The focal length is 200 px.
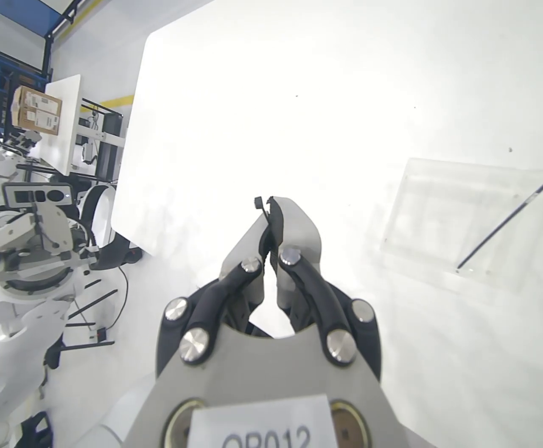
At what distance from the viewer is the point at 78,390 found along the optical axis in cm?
228.5

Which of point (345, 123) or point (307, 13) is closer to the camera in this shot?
point (345, 123)

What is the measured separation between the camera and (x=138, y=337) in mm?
1728

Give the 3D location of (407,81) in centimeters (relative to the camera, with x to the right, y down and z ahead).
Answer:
(15.2, -15.1, 21.8)

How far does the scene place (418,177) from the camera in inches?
8.27

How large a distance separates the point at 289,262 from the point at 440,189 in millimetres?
212

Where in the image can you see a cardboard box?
(36, 111)

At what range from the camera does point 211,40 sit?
1.304 feet

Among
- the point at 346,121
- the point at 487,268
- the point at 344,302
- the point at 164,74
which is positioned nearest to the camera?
the point at 344,302

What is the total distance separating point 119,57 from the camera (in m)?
2.02

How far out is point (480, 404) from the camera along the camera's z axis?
0.17 m

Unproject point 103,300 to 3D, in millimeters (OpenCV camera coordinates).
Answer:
(-1897, 952, 2081)

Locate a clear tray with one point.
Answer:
(424, 200)

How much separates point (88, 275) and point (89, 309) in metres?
0.40

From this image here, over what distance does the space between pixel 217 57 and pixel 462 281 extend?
52.2 cm

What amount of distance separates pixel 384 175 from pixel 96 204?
6.623ft

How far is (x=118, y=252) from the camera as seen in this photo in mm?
1521

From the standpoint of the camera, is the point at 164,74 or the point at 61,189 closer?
the point at 61,189

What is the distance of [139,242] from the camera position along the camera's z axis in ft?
1.60
